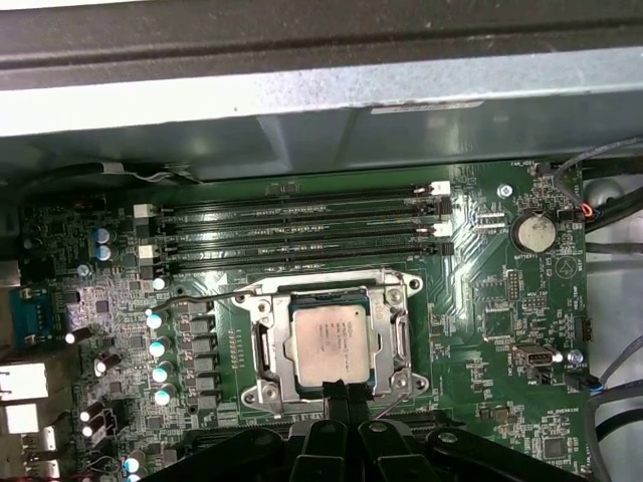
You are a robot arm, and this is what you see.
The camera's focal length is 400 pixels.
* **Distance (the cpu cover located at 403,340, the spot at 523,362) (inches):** 2.7
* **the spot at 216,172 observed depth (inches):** 8.1
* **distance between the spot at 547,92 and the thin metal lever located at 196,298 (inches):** 7.3
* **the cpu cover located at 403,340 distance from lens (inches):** 8.3
